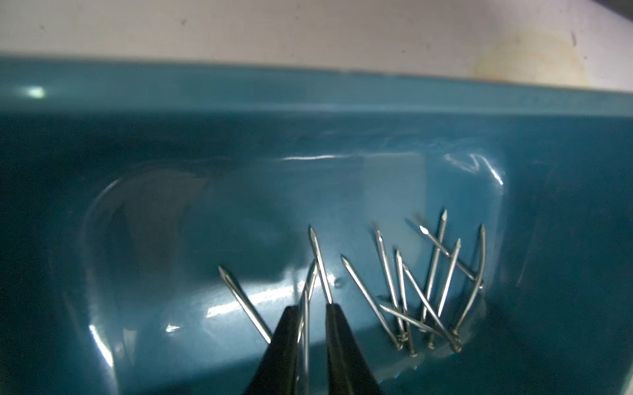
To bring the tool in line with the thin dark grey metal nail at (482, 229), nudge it right.
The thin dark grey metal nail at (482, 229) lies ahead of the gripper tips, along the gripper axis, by 53 mm.
